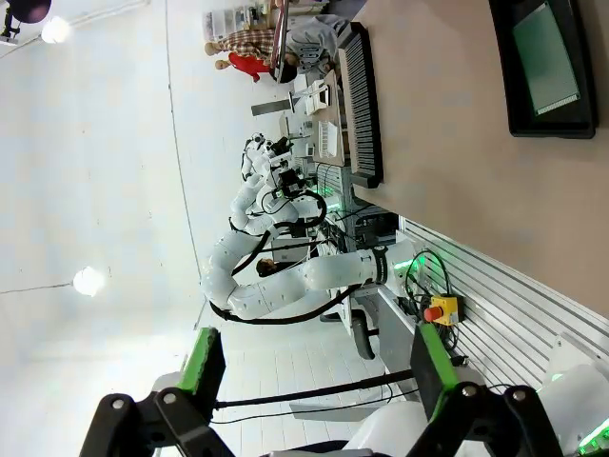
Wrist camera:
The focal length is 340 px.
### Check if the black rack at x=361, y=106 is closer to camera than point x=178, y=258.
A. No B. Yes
B

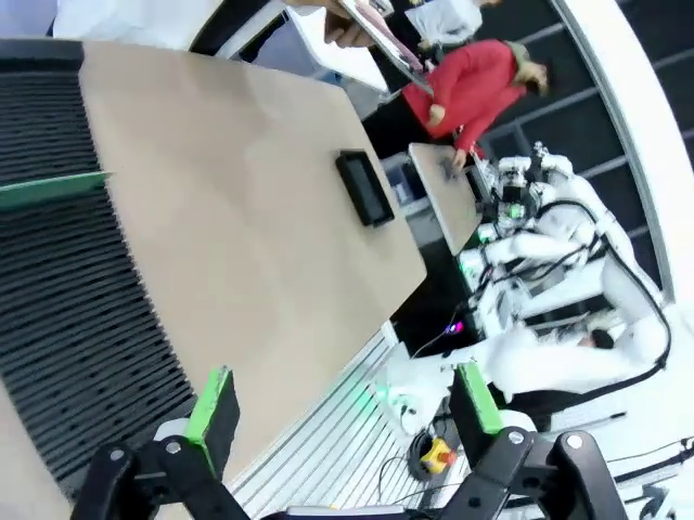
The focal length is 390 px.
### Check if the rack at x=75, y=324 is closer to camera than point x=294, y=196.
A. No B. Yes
B

